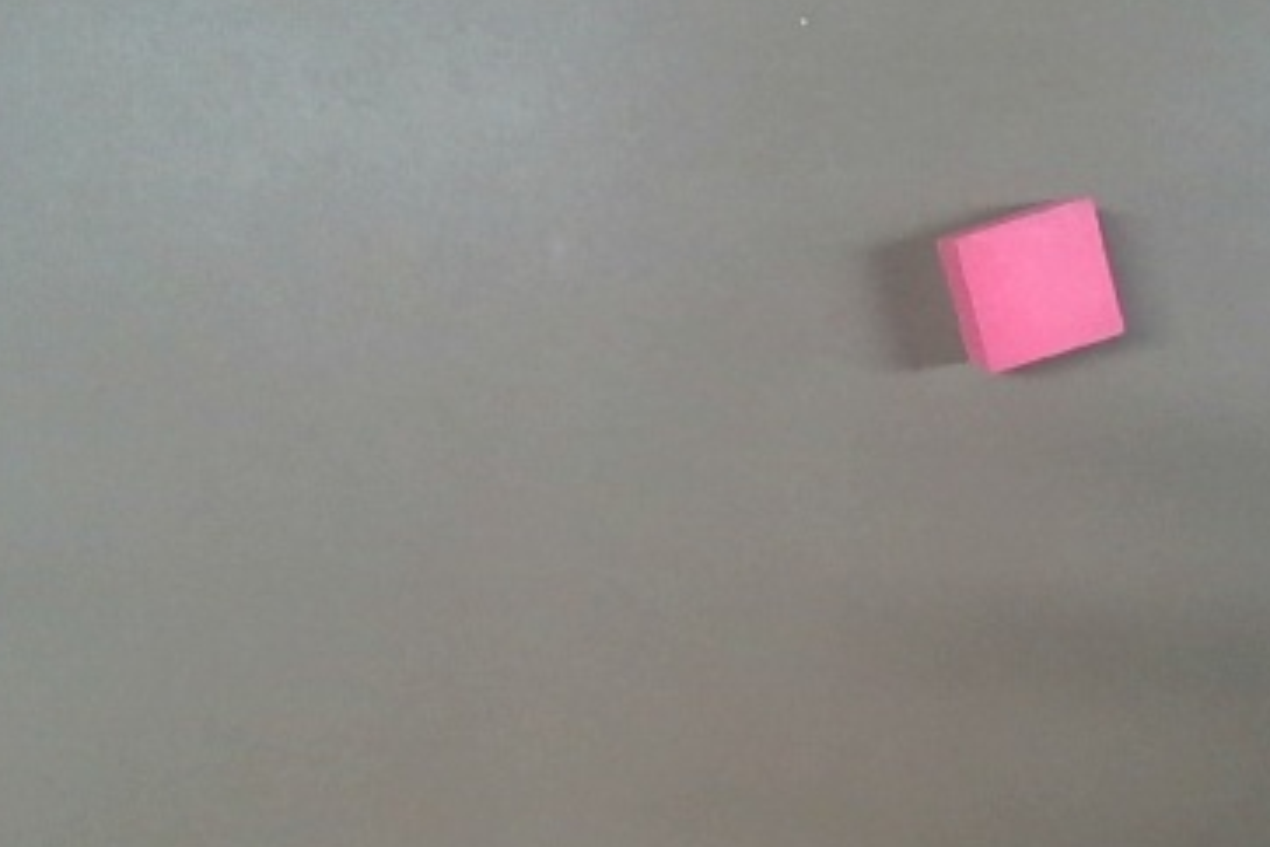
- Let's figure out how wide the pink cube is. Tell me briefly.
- Measured across, the pink cube comes to 6.4 centimetres.
